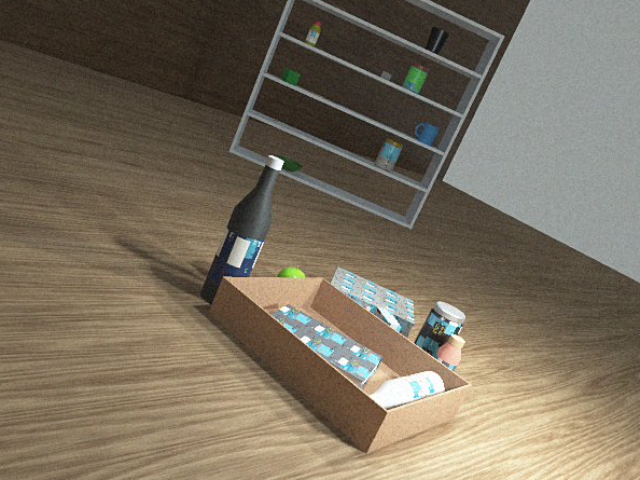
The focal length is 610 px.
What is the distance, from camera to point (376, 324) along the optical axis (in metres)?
1.250

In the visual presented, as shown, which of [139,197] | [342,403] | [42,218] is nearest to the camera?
[342,403]

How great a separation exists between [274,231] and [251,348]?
2.619 ft

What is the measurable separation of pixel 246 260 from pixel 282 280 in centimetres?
12.2

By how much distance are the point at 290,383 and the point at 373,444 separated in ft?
0.569

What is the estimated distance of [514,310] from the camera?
7.135 ft

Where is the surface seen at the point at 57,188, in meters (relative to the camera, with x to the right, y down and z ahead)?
(-0.602, -0.118, 1.403)

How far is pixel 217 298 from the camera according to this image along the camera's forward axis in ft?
3.659

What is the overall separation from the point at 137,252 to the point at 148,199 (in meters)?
0.394

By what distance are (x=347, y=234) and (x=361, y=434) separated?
1.315 meters

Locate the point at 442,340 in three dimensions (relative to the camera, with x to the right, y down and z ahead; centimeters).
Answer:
(25.2, 20.6, 125.1)

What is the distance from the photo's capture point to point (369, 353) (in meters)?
1.180

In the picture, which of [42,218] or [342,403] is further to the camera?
[42,218]

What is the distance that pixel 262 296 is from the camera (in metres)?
1.214

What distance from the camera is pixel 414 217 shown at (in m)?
2.818

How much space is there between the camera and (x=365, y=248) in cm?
210.4

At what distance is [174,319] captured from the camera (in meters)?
1.043

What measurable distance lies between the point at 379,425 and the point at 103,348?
0.415 meters

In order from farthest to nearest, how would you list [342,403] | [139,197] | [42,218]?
[139,197] → [42,218] → [342,403]

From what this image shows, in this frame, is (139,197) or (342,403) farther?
(139,197)

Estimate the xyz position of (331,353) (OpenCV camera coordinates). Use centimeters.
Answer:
(2.1, 20.6, 110.7)

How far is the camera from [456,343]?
3.904 ft
